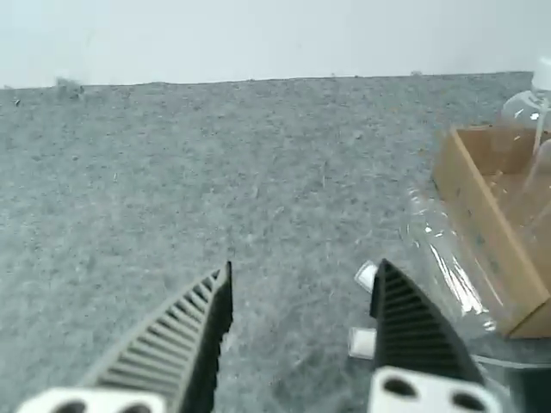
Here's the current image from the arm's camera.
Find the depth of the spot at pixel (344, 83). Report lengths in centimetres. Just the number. 38.0
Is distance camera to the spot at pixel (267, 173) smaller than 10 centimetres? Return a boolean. False
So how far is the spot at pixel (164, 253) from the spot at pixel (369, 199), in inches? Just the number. 5.9
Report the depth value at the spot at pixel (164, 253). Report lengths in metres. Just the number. 0.256
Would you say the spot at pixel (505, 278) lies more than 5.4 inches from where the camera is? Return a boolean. True
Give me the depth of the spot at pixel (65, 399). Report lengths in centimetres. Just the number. 6.9
